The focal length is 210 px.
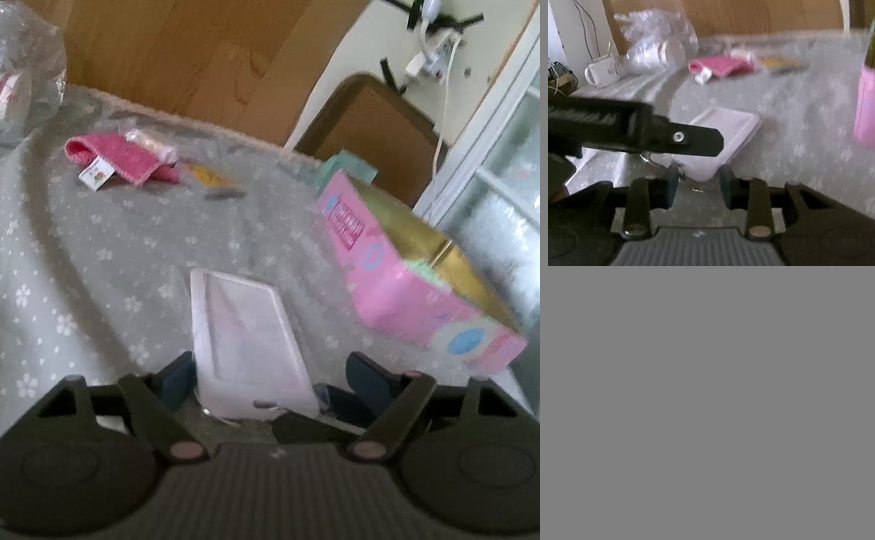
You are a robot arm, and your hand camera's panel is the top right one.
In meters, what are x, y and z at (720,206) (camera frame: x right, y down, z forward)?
(0.007, 0.053, 0.147)

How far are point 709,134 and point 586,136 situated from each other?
0.061 metres

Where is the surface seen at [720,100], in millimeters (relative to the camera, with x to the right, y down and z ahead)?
(12, -45, 289)

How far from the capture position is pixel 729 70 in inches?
13.80

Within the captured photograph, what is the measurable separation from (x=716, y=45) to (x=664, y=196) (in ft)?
1.630

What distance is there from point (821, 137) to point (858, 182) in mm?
60

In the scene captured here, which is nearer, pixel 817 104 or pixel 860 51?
pixel 817 104

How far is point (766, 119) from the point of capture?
223mm

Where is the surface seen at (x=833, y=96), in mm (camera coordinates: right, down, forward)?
(158, -44, 233)

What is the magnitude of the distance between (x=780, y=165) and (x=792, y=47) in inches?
14.93

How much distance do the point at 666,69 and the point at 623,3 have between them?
344 mm

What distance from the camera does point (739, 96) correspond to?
286mm

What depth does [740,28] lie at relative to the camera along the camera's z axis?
1.564 feet

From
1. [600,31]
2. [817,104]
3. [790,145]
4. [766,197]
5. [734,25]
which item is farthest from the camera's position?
[600,31]

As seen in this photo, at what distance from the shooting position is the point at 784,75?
1.052ft

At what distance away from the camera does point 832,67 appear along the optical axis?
320 millimetres

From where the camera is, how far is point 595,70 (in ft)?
1.632

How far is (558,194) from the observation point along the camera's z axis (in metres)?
0.106

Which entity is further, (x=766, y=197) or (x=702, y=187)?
(x=702, y=187)

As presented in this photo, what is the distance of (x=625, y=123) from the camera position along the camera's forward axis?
76 mm

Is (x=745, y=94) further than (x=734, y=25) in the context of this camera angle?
No

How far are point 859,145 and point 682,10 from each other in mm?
533

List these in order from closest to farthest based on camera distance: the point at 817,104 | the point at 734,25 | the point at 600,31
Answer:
the point at 817,104
the point at 734,25
the point at 600,31
